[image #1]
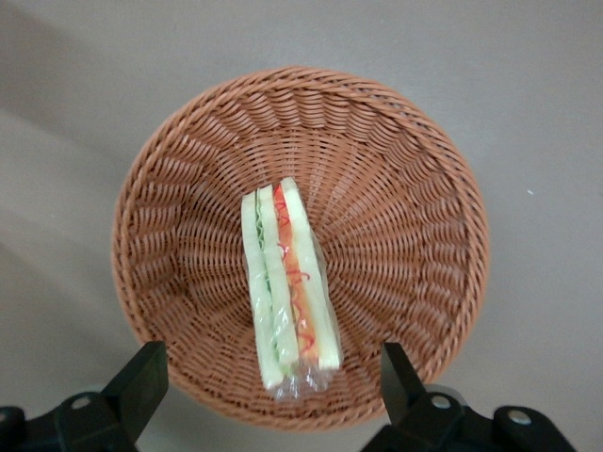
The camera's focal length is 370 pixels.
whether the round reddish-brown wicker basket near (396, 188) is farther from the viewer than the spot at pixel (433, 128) Yes
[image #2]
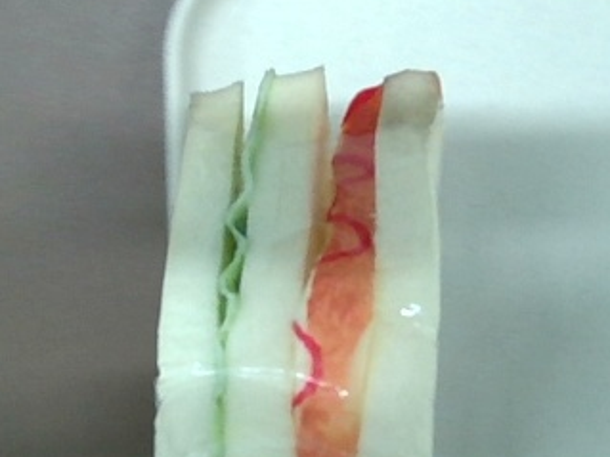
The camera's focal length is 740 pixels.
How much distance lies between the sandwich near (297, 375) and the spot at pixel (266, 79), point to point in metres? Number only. 0.067
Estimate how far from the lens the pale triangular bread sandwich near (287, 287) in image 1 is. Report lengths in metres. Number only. 0.245
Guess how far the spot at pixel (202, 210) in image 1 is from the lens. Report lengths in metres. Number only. 0.320
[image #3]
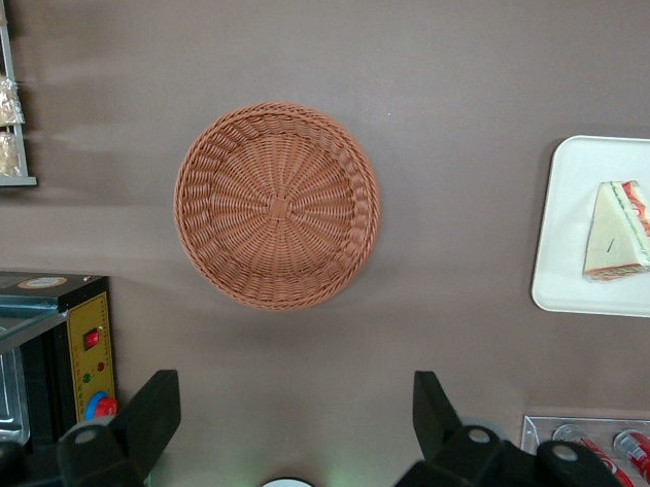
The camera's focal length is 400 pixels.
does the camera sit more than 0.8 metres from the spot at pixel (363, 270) No
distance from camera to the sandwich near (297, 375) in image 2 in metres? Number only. 0.117
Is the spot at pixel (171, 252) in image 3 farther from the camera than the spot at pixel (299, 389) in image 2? Yes
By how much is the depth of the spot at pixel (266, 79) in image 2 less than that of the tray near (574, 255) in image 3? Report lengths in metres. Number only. 0.446
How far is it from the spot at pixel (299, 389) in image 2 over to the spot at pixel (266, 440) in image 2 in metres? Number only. 0.009
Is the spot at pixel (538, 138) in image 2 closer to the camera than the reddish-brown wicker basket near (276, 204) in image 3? Yes
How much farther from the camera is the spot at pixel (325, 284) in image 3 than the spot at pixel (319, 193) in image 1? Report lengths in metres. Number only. 0.280
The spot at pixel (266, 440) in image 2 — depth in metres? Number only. 0.113
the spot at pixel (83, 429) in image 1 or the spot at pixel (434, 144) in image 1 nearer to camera spot at pixel (83, 429) in image 1
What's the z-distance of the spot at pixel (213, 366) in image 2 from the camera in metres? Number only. 0.122
